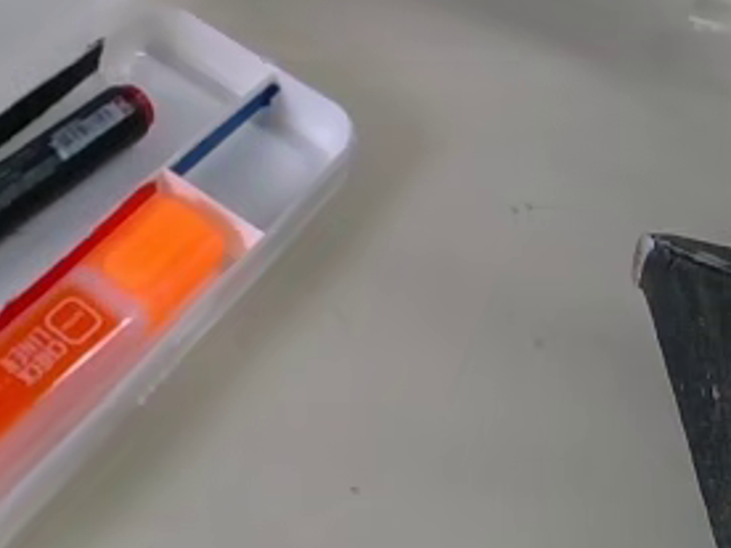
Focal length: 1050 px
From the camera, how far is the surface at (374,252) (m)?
0.320 m
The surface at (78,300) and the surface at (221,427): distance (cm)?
4.9 cm
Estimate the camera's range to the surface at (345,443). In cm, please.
27.8 cm
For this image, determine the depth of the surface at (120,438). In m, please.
0.258 m
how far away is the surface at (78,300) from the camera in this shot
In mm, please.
258 mm
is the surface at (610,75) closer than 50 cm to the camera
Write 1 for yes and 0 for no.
1
